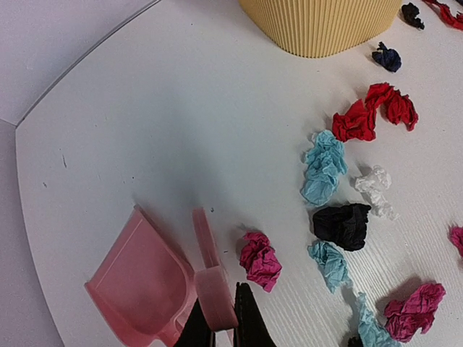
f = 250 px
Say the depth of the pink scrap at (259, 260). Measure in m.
0.220 m
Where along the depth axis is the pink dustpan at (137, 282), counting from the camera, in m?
0.260 m
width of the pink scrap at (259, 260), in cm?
3.3 cm
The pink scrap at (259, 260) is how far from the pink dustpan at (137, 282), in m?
0.150 m
